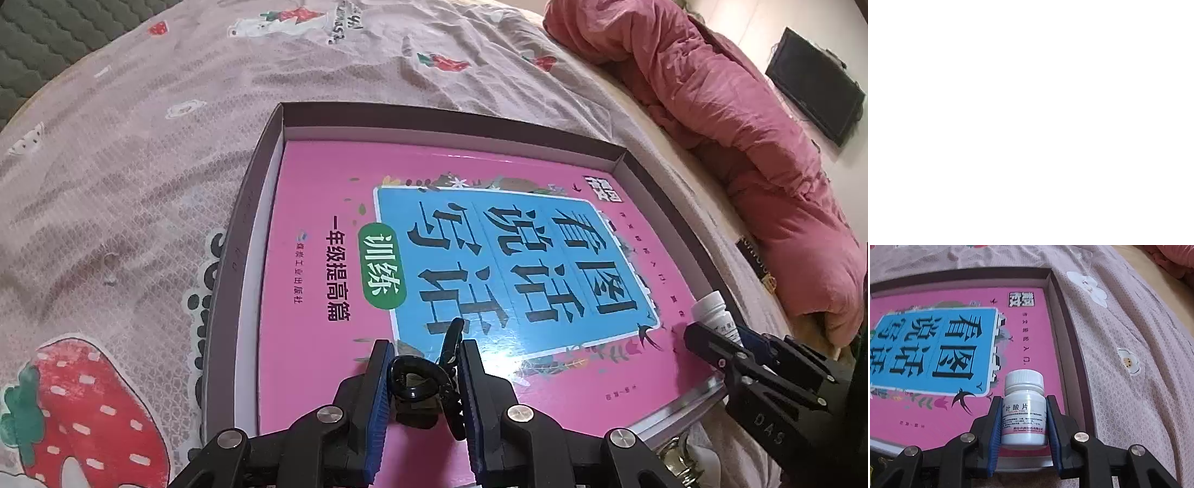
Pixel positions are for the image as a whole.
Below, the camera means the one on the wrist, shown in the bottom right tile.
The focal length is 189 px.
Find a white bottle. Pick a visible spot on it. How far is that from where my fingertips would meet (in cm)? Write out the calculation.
Where the fingertips would meet: at (1026, 404), depth ≈ 12.9 cm
White bottle: at (1023, 408), depth ≈ 9.9 cm
Ahead = object depth − fingertip depth = 9.9 − 12.9 = -3.0 cm
Right of the fingertips ≈ -0.2 cm
Down from the fingertips ≈ -0.6 cm
Distance = √(ahead² + right² + down²) = √((-3.0)² + (-0.2)² + (-0.6)²) = 3.1 cm
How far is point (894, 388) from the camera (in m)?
0.139
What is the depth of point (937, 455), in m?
0.066
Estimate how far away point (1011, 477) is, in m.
0.111
